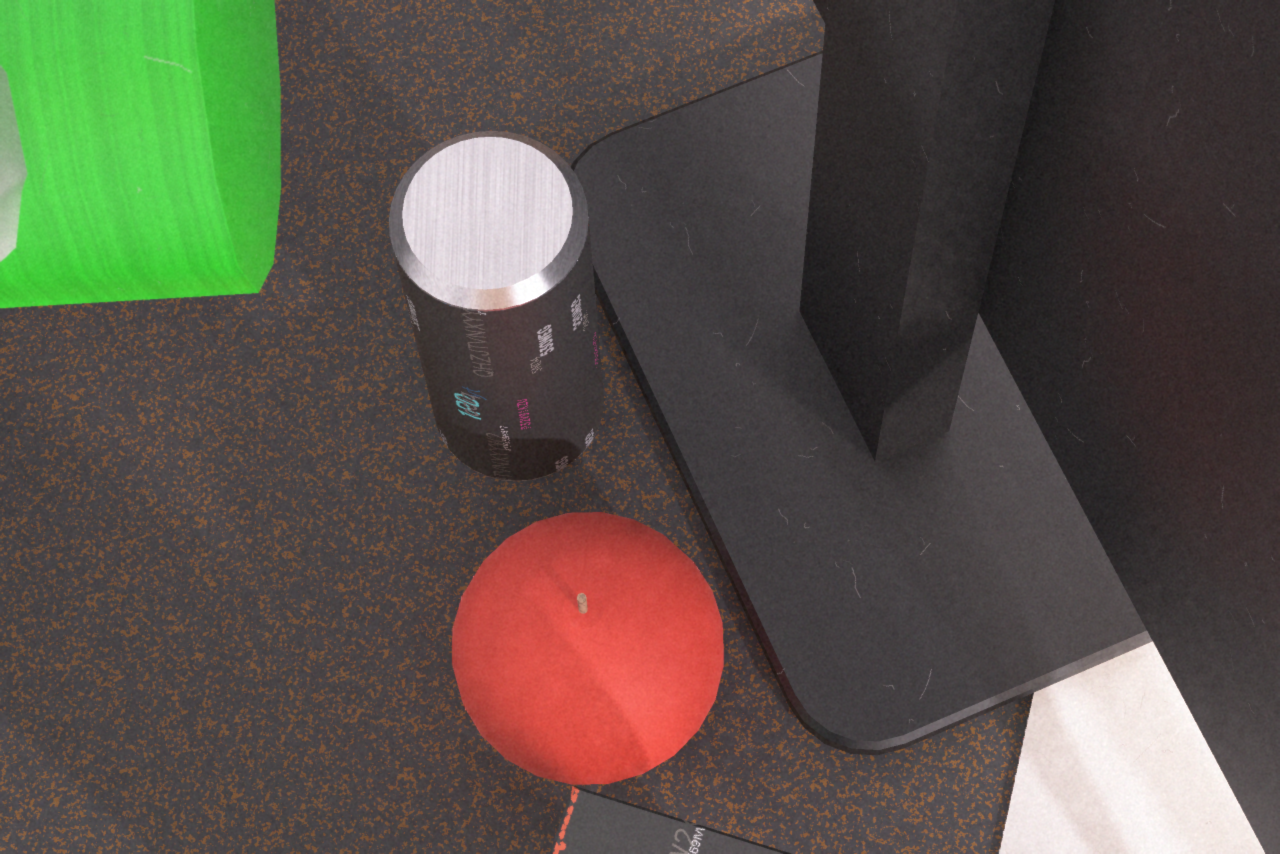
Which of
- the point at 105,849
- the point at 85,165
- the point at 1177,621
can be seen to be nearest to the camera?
the point at 85,165

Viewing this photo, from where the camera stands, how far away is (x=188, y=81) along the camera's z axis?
374 millimetres

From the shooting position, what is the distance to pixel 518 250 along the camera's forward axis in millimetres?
673

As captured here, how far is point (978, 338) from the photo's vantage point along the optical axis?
0.794 meters

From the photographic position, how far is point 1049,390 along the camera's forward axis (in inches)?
26.47

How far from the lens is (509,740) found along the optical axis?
0.712 m

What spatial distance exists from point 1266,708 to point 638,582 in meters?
0.181

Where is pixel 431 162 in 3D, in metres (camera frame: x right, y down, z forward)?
(-0.055, -0.070, 0.683)

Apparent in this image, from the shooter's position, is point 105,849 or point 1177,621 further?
point 105,849

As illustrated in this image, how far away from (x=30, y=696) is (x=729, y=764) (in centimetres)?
21.0

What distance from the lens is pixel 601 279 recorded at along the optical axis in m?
0.804

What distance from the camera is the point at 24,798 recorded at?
75.8cm

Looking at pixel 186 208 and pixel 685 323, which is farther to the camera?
pixel 685 323

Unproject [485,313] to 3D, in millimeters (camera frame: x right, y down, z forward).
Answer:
(-41, -30, 673)

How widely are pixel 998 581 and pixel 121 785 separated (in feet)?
0.875

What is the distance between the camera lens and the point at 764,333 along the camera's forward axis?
31.32 inches

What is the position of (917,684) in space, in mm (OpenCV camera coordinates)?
(81, 75, 752)

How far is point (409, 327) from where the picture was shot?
813 mm

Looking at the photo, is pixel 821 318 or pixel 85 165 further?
pixel 821 318

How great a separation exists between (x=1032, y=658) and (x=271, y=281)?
0.878 feet

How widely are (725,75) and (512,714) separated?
248mm

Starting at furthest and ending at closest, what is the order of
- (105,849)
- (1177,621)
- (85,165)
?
(105,849)
(1177,621)
(85,165)

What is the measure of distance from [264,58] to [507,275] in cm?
23.0
